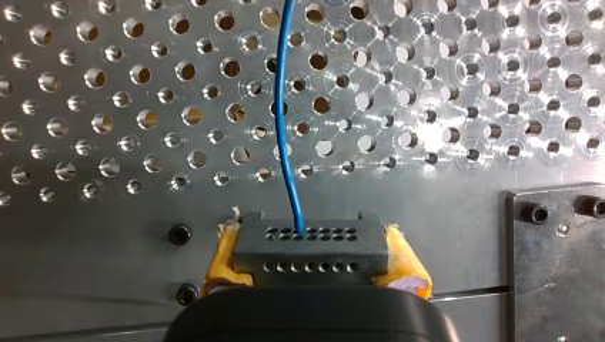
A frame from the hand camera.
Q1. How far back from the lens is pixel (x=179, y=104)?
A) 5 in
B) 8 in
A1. B) 8 in

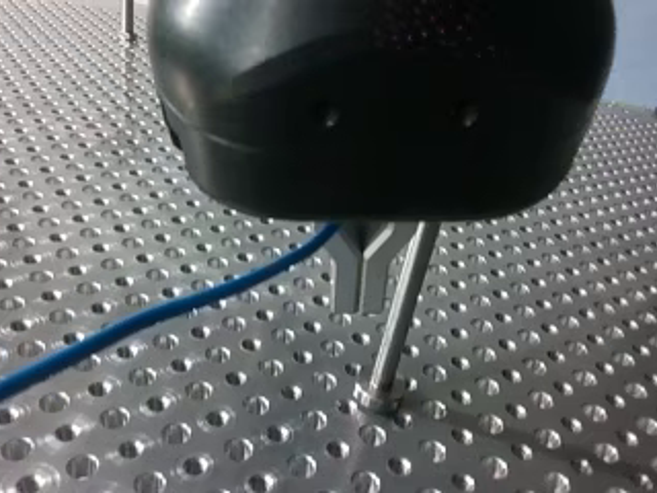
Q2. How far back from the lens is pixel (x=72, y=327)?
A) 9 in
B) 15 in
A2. A) 9 in

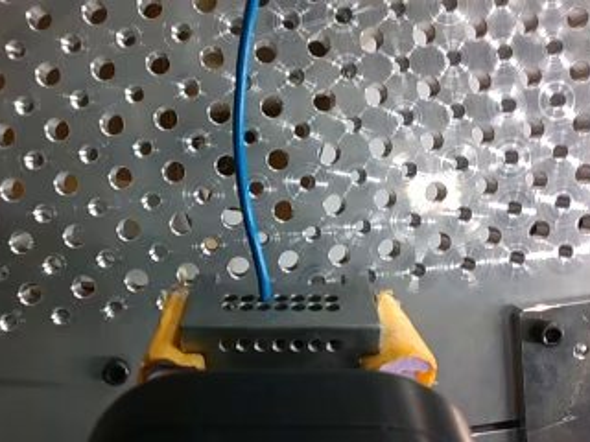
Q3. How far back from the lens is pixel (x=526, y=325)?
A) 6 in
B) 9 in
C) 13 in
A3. B) 9 in

